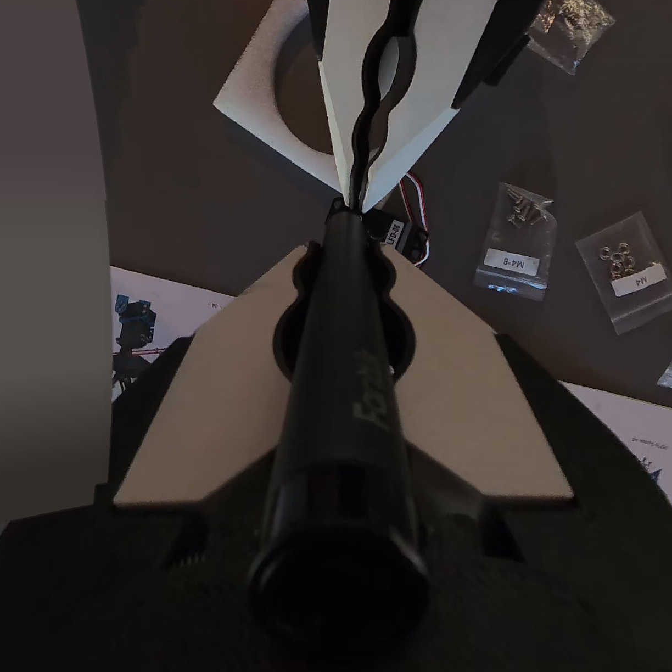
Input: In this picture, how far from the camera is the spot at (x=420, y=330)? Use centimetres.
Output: 9.6cm
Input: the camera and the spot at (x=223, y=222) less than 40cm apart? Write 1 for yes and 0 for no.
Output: 1
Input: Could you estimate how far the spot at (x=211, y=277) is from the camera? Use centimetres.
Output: 28.2cm
